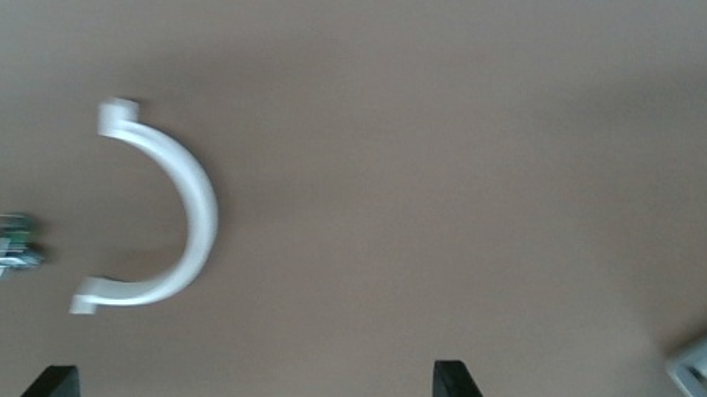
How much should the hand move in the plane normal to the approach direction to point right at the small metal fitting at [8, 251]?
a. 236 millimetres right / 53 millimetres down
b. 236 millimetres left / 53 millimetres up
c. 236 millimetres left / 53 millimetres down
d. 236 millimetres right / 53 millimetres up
c
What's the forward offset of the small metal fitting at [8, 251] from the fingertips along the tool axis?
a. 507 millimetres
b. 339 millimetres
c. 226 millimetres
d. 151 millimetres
b
